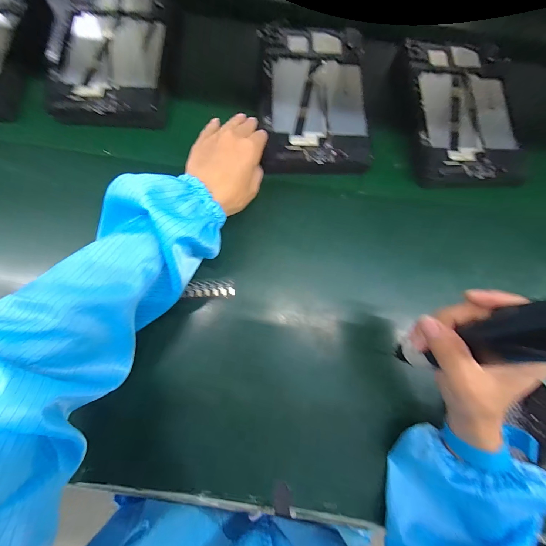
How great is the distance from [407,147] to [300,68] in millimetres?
195

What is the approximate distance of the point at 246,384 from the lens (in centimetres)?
36.3

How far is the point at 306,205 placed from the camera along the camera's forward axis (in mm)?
349

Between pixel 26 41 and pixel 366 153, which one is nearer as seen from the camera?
pixel 366 153

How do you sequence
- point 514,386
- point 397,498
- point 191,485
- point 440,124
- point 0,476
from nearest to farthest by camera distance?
point 0,476 → point 514,386 → point 397,498 → point 191,485 → point 440,124

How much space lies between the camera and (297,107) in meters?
0.360

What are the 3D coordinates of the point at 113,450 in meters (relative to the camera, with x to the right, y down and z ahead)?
(-0.183, 0.203, 0.291)

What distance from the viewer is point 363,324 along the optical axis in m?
0.339

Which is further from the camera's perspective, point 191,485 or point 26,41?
point 26,41

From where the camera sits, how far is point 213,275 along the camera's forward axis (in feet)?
1.102

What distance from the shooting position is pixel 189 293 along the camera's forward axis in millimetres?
315

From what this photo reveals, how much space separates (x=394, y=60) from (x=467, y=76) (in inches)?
4.28

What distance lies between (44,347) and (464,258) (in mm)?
459

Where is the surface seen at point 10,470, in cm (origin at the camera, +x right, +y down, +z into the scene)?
(-16.2, 12.2, 15.7)

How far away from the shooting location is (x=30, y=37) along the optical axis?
0.384 m

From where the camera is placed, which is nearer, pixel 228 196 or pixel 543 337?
pixel 543 337

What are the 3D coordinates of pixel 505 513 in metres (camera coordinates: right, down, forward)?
(0.190, 0.196, 0.208)

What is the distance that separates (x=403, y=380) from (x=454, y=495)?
105 mm

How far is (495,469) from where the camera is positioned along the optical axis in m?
0.209

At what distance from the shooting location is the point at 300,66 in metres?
0.376

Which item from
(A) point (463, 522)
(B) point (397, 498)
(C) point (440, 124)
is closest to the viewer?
(A) point (463, 522)

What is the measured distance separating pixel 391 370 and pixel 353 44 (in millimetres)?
478

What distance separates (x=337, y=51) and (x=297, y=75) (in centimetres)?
7.8
